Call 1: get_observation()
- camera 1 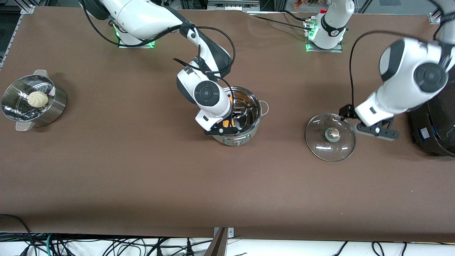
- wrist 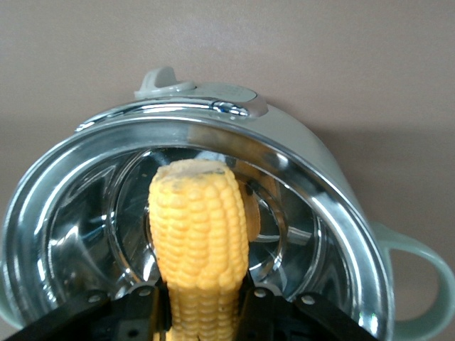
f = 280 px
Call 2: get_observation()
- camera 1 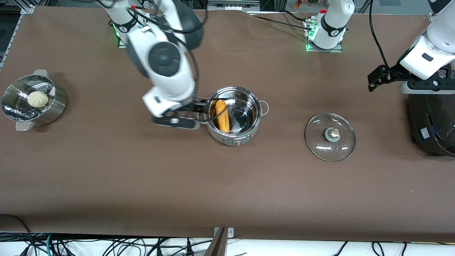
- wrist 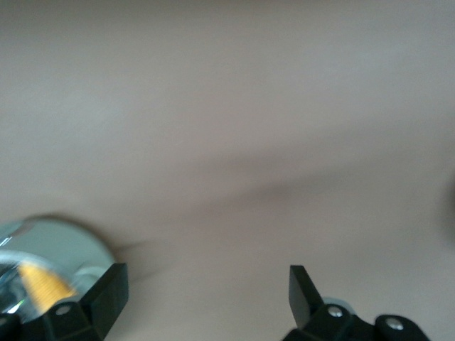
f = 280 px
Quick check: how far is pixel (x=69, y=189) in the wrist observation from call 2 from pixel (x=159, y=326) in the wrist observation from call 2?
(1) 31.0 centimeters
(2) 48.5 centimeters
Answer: (1) 31.0 centimeters
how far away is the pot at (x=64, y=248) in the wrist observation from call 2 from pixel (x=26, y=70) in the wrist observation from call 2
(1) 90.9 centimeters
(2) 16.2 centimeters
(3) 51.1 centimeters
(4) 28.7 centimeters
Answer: (4) 28.7 centimeters
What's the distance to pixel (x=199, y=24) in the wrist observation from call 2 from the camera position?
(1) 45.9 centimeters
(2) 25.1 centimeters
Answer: (1) 45.9 centimeters
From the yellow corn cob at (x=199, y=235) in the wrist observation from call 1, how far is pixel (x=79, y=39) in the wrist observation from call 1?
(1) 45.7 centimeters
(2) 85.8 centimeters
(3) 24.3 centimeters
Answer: (3) 24.3 centimeters
